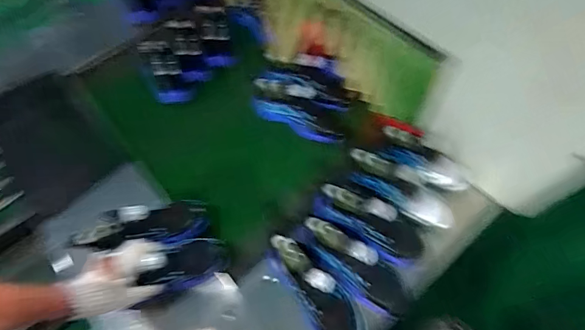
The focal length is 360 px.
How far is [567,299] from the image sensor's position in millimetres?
1195

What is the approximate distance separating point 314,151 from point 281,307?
1.250ft

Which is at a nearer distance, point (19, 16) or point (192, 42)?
point (192, 42)

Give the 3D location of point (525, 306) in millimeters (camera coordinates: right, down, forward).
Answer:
(822, 500, 1264)

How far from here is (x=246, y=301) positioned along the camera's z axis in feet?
2.38

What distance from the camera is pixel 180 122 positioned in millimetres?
998

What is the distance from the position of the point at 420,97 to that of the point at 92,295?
0.72 metres

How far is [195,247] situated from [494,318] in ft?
3.76

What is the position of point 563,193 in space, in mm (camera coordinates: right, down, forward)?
(467, 50, 616)

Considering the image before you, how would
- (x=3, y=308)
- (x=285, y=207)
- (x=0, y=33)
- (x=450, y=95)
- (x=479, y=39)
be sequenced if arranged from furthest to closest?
1. (x=0, y=33)
2. (x=285, y=207)
3. (x=450, y=95)
4. (x=479, y=39)
5. (x=3, y=308)

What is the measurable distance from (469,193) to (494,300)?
793 mm

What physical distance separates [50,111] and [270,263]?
76.1 centimetres

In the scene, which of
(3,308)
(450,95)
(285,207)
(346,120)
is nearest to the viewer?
(3,308)

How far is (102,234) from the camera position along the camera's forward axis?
676mm

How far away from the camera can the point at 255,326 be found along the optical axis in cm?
71.6

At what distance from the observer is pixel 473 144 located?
2.475 ft

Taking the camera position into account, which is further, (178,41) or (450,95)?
(178,41)

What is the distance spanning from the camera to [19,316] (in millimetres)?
490

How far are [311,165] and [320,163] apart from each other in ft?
0.08

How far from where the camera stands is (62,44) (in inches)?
44.72

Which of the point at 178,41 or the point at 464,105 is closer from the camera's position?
the point at 464,105

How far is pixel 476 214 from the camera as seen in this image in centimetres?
77.1

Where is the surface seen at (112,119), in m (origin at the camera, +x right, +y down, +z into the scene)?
(-0.508, -0.128, 1.007)
